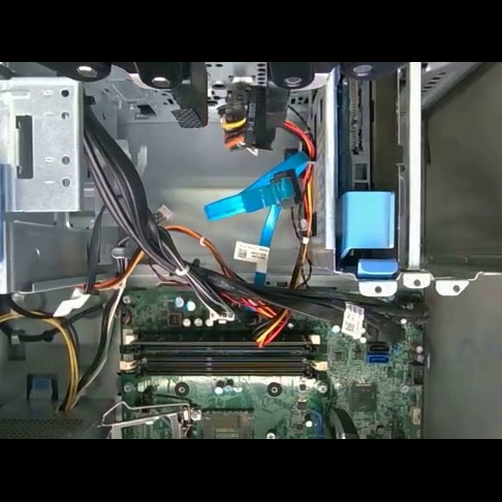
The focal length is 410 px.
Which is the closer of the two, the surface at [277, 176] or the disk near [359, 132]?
the disk near [359, 132]
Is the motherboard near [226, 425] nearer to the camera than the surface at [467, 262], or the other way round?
the surface at [467, 262]
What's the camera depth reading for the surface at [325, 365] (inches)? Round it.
~12in
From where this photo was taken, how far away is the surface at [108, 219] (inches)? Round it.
~11in
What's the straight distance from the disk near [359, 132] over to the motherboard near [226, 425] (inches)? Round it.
~10in
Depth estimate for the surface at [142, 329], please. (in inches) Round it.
~13in
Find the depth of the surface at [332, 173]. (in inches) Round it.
~8in
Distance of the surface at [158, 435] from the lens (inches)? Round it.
~13in
